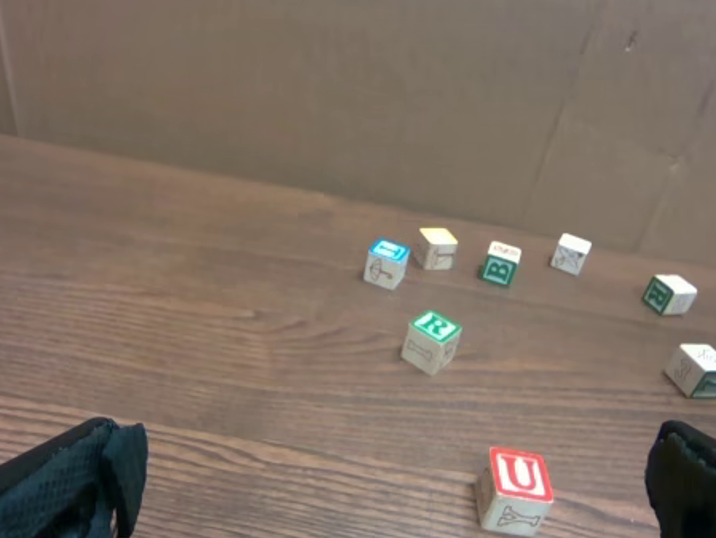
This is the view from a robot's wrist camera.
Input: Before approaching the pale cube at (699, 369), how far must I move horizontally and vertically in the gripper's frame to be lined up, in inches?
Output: right by 9.7, then down by 6.7
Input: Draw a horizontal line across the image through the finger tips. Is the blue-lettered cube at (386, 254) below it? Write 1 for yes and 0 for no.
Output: 0
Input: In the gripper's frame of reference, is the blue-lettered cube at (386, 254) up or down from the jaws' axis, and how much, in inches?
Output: down by 4.6
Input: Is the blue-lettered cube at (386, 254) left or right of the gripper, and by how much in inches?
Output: right by 0.4
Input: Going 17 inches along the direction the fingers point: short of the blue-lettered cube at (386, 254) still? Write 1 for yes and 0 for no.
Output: 0
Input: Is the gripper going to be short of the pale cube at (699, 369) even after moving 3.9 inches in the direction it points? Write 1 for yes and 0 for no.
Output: 1
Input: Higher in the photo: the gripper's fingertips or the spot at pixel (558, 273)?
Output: the spot at pixel (558, 273)
